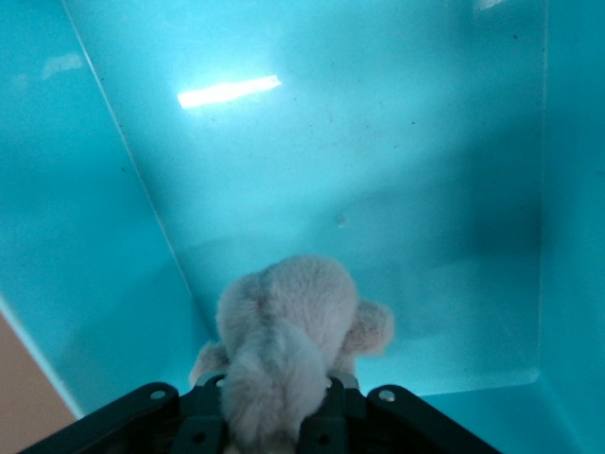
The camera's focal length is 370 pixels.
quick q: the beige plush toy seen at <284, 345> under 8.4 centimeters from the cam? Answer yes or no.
no
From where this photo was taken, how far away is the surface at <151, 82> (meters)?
0.190 meters
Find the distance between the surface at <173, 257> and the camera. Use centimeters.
23.1 centimeters
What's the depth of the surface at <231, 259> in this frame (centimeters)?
23.1 centimeters
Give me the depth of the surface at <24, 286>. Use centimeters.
13.9 centimeters
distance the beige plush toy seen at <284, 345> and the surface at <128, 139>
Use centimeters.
15.5 centimeters
